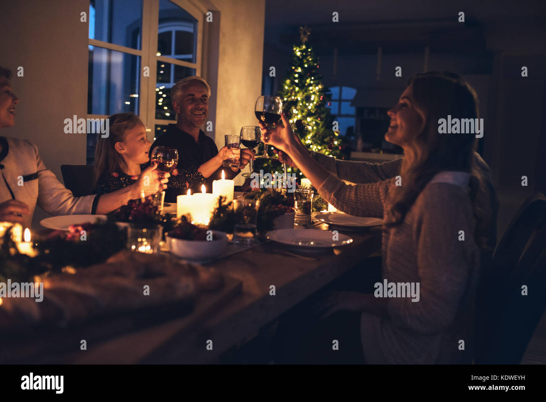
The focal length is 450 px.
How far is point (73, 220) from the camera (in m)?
1.475
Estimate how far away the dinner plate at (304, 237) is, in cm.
151.0
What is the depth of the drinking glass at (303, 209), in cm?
186.2
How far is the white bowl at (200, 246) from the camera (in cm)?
115.2
